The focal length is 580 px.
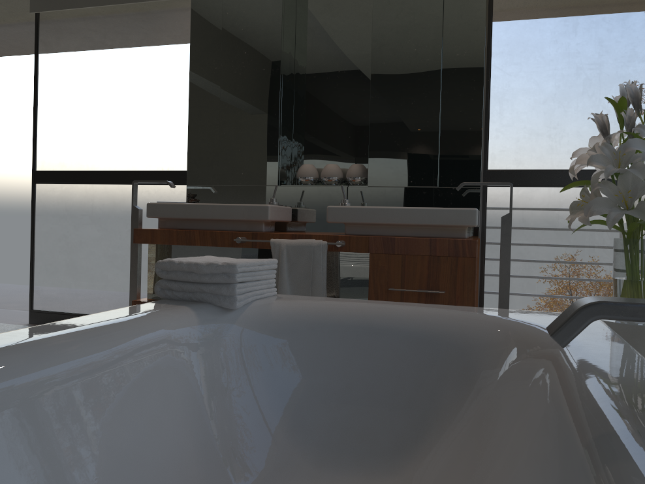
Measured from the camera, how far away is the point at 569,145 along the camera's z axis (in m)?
5.33

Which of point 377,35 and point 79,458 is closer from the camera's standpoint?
point 79,458

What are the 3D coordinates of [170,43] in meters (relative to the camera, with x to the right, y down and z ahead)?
(-2.48, -3.23, 9.37)

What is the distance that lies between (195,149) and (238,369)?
2.19 metres

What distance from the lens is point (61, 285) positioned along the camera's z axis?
650 centimetres

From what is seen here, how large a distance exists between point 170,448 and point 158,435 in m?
0.04

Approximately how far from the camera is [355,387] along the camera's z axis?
5.80ft

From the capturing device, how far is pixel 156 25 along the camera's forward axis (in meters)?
9.14

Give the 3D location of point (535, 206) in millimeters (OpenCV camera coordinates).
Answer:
(1986, -335, 5381)

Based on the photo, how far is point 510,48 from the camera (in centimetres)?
546

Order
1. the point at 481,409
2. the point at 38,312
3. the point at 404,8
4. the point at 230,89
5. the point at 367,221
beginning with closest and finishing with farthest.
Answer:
1. the point at 481,409
2. the point at 367,221
3. the point at 404,8
4. the point at 230,89
5. the point at 38,312

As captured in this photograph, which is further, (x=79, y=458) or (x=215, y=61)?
(x=215, y=61)

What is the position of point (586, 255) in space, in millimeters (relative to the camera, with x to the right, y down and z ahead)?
(2394, 118, 5240)

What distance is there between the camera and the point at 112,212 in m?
6.32

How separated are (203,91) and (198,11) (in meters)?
0.50

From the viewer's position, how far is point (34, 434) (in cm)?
107

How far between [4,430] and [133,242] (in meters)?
2.28

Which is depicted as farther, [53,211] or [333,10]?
[53,211]

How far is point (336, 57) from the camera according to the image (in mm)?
3567

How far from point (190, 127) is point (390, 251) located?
5.28 feet

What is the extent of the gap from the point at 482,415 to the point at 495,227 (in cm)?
752

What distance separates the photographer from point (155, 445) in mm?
1359

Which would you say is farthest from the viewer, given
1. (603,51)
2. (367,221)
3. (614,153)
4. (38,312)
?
(603,51)
